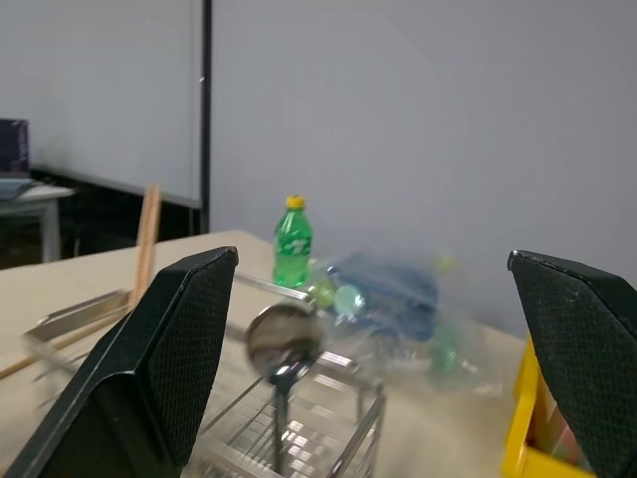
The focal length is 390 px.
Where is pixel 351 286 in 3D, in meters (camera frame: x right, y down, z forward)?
(0.047, 0.062, 0.502)

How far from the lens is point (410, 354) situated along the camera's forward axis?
42.3 cm

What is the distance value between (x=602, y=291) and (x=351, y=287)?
43.2cm

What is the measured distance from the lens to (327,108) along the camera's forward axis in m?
0.852

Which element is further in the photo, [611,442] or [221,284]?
[221,284]

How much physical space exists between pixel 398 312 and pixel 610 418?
0.395 m

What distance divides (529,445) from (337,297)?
23.7cm

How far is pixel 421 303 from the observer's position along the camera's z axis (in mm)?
479

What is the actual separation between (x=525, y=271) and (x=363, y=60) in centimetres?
78.9

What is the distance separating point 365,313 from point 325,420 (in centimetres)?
12.3

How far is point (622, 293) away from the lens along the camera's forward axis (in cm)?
6.9

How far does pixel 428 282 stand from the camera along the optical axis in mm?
541

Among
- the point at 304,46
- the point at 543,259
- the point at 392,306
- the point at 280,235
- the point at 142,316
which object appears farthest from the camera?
the point at 304,46

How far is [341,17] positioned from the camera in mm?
800

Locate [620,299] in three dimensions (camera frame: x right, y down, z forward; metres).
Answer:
(0.053, 0.011, 0.068)

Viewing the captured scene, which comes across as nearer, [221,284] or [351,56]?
[221,284]

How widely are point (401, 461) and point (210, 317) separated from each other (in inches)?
13.40

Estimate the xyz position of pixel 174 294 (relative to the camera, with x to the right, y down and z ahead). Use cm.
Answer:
(-2.5, 1.0, 7.1)

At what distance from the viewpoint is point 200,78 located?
1.023 meters

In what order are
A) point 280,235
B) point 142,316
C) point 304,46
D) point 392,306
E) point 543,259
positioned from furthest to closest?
point 304,46
point 280,235
point 392,306
point 543,259
point 142,316

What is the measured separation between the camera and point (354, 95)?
81.4 centimetres

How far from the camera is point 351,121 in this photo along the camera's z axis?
830 mm

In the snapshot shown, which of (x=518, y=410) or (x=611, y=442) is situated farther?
(x=518, y=410)
